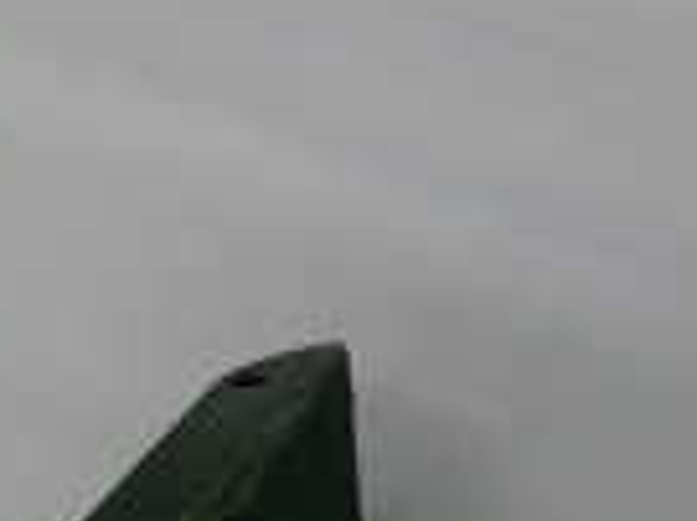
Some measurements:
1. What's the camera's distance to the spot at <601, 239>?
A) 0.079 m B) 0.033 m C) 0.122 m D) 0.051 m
C) 0.122 m
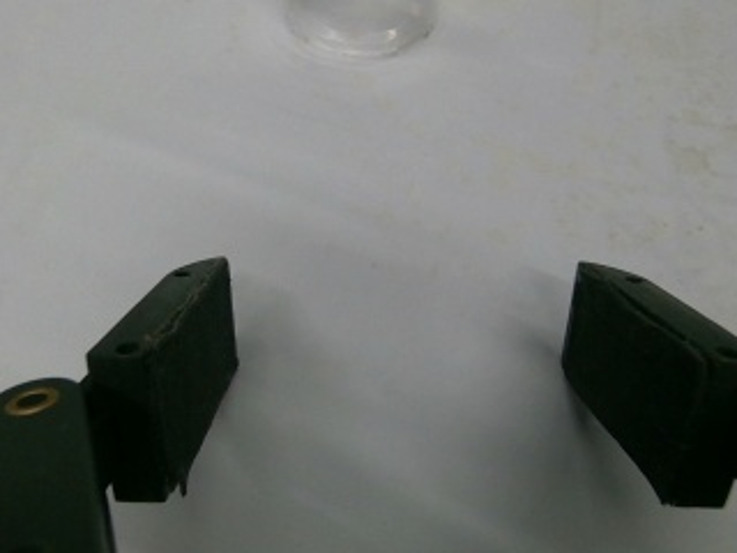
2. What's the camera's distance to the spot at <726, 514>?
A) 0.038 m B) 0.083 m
B) 0.083 m
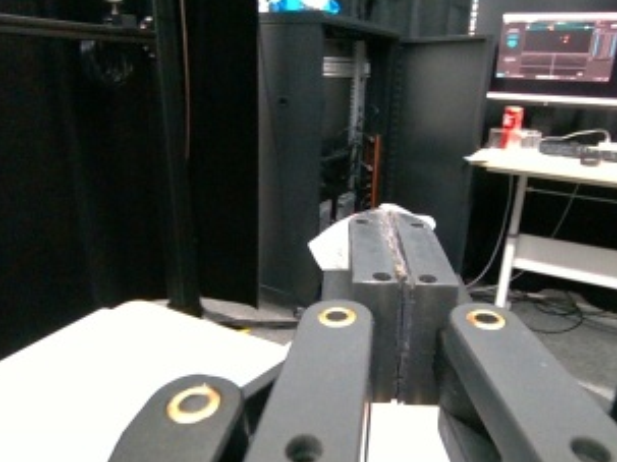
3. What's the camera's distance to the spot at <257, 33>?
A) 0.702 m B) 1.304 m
B) 1.304 m
